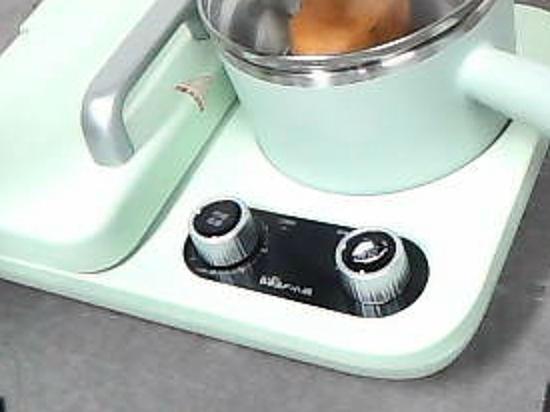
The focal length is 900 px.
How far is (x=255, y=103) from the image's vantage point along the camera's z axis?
0.462 metres

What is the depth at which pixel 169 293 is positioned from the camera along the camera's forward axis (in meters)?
0.467

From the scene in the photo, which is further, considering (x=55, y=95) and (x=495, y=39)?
(x=55, y=95)

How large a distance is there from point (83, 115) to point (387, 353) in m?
0.204

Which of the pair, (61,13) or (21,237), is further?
(61,13)

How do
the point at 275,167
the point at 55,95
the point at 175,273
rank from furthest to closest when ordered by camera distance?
the point at 55,95
the point at 275,167
the point at 175,273

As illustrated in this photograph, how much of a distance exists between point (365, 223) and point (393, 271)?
5.1 centimetres

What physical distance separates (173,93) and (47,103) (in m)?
0.085

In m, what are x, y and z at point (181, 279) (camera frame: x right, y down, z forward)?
(-0.049, 0.038, 0.471)

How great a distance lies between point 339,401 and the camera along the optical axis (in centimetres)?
46.3

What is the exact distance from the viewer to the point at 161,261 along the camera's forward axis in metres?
0.482

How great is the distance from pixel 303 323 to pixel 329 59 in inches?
4.96

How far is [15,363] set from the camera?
53.7 cm

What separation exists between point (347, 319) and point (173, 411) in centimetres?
12.0

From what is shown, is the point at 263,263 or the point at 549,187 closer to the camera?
the point at 263,263

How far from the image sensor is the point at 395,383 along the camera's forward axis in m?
0.460

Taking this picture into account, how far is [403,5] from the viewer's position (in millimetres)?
453

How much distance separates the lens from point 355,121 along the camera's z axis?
43.4cm

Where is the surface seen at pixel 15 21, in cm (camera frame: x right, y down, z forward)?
(-23.2, -16.5, 80.3)

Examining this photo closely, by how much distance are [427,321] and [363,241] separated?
4.8 cm

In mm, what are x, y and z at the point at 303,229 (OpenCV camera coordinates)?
(15, 12, 469)

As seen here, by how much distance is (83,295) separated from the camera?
509 millimetres

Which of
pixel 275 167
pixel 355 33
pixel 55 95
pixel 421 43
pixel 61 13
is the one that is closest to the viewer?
pixel 421 43
